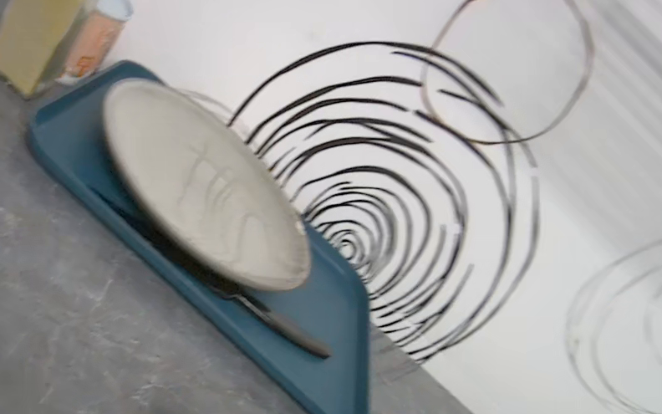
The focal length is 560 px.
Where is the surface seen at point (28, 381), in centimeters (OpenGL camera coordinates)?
(-13.4, -7.3, -22.2)

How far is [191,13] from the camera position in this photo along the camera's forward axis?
511 millimetres

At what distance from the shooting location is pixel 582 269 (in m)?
0.607

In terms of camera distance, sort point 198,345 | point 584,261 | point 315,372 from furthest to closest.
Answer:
point 584,261 → point 315,372 → point 198,345

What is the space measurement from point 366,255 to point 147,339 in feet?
1.054

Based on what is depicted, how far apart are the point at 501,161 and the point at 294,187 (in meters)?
0.175

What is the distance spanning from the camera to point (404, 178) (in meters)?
0.572

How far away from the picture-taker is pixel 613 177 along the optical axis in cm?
57.7

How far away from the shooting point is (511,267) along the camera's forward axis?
0.605 m

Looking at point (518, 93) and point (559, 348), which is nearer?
point (518, 93)

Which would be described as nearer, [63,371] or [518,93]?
[63,371]

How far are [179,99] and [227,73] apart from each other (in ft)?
0.194

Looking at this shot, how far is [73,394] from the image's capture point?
237 millimetres

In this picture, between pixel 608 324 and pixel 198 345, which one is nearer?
pixel 198 345

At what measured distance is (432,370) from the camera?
2.106 feet

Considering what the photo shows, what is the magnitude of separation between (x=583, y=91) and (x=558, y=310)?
0.193 m

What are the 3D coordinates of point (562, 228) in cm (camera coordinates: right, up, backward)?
(19.2, -2.4, -59.3)

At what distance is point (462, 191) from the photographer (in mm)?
578

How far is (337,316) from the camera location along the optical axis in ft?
1.645

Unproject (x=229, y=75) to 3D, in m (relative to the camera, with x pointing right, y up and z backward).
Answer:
(-0.096, 0.112, -0.531)

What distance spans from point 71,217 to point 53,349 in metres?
0.099

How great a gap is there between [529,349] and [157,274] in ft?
1.386

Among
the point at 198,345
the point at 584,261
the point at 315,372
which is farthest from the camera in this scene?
the point at 584,261
